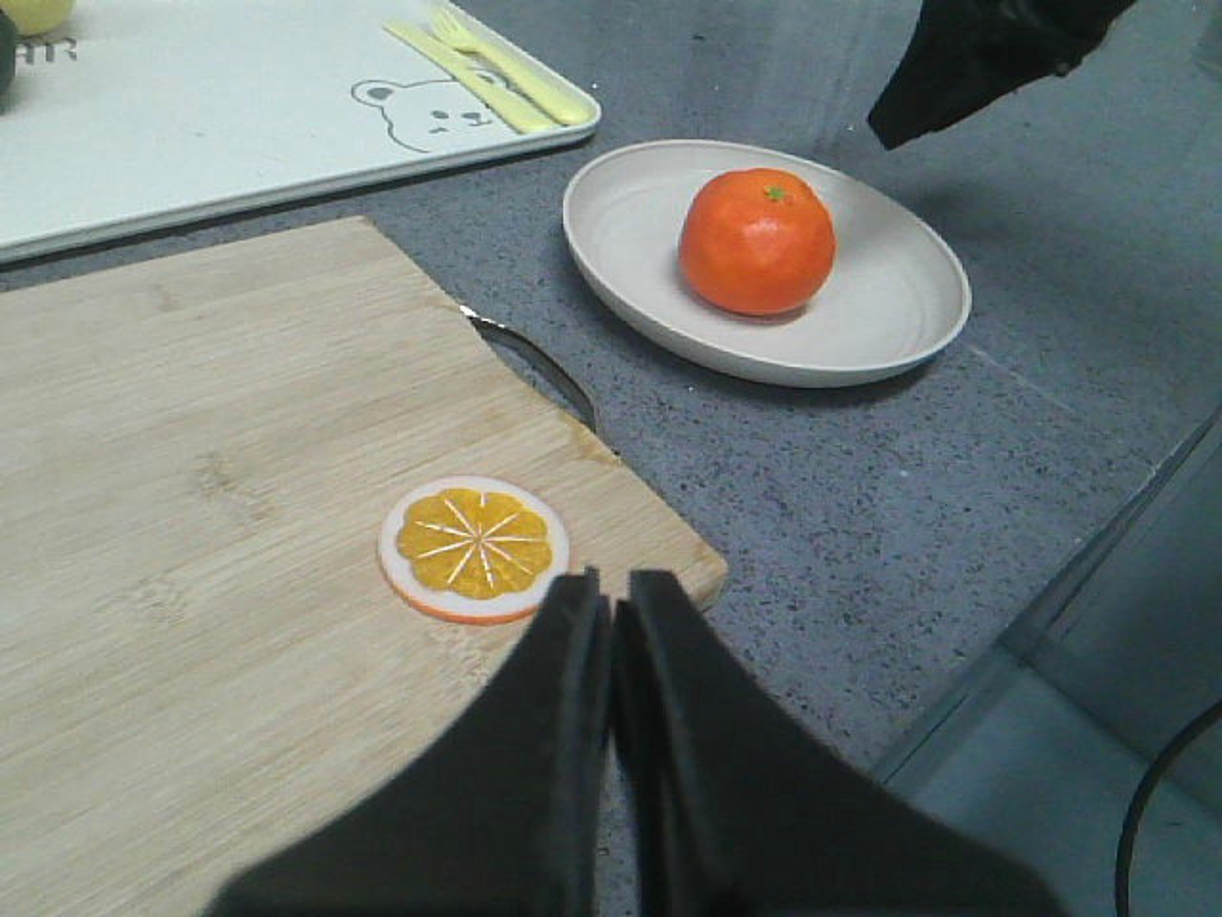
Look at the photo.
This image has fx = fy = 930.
Prompt: Across, is the orange located at (757, 243) bigger than 3.6 cm? Answer in JSON.
Response: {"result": true}

Prompt: what depth is the orange located at (757, 243) at
In cm, please. Answer in JSON.
Response: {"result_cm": 41.3}

